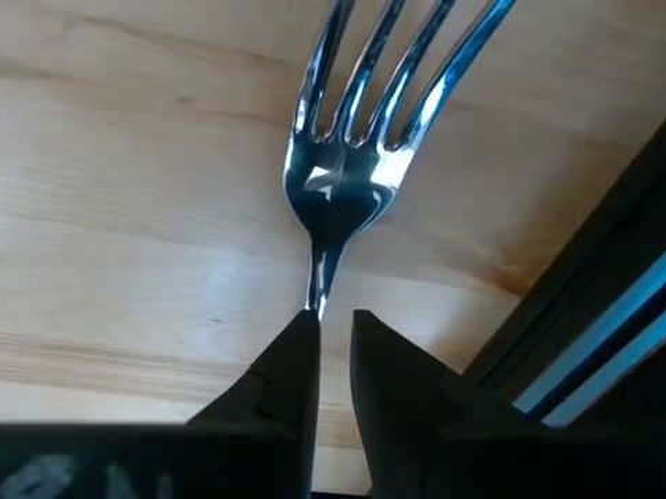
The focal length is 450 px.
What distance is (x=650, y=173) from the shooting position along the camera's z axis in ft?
0.323

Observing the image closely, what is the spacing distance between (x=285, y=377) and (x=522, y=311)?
7.9 centimetres

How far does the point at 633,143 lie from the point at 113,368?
144 mm

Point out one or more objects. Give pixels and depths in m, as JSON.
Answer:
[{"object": "fork", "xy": [357, 165], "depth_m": 0.091}]

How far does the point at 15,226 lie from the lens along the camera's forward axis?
0.096 m

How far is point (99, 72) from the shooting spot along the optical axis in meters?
0.077

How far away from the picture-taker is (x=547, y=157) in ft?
0.316

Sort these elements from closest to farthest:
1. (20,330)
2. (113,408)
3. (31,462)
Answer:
(31,462)
(20,330)
(113,408)

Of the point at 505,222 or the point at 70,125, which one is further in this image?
the point at 505,222

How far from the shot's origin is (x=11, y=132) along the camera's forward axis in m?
0.082

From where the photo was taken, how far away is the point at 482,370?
0.138 meters

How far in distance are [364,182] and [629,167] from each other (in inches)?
2.19

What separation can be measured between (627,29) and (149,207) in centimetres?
9.6

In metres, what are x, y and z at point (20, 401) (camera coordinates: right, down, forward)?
(-0.104, 0.051, 0.139)

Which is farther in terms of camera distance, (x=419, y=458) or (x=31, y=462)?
(x=419, y=458)

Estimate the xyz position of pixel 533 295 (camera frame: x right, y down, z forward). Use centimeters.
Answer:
(5.1, 1.2, 12.1)

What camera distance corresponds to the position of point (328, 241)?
0.101m

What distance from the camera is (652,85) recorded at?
88mm
